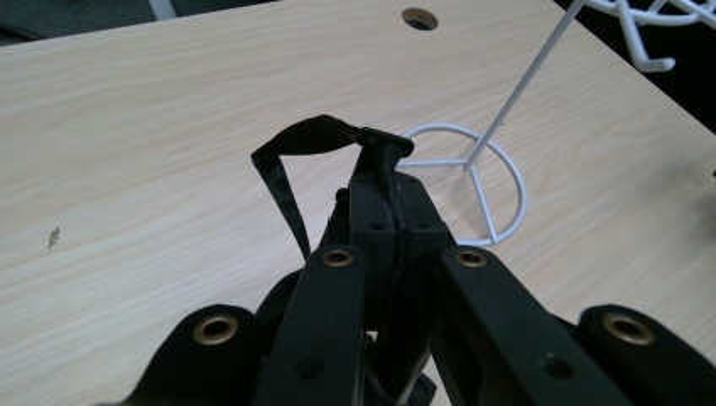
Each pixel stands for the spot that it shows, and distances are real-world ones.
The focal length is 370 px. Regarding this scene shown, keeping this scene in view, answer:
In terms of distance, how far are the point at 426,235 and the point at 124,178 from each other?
299mm

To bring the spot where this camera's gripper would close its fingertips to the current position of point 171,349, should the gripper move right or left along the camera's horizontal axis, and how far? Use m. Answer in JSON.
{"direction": "left", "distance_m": 0.039}

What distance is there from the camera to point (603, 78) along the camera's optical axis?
0.485 m

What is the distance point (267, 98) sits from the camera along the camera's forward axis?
1.205ft

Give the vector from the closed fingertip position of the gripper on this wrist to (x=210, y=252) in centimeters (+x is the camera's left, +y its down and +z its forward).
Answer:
(12.3, 3.6, 16.8)

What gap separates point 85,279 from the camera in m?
0.255

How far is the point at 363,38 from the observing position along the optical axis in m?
0.441

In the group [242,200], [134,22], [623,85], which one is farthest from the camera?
[134,22]

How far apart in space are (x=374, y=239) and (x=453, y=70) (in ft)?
1.335

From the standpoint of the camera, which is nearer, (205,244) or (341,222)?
(341,222)

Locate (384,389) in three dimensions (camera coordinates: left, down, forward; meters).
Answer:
(-0.007, 0.050, 0.097)

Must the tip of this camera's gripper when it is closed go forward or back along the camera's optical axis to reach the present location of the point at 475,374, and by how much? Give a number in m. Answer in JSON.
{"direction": "back", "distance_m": 0.043}

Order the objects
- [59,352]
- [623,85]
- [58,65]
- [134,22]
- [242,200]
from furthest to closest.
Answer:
[134,22] > [623,85] > [58,65] > [242,200] > [59,352]

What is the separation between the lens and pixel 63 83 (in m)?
0.334

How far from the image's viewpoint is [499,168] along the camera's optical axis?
371 millimetres

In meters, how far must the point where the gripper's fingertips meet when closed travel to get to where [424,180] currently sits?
0.240

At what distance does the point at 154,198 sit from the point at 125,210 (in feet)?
0.072

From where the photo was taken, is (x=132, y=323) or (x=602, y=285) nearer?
(x=132, y=323)

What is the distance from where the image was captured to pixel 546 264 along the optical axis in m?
0.324

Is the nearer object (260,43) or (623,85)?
(260,43)

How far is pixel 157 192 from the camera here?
0.297 meters

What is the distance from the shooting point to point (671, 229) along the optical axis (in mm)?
370

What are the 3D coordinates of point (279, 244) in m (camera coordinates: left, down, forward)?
(0.063, 0.033, 0.292)

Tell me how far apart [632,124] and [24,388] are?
0.619 m

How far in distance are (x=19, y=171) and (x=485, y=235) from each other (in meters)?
0.386

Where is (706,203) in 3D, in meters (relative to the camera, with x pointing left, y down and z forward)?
(-0.382, 0.001, 0.399)

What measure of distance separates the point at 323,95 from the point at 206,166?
0.460ft
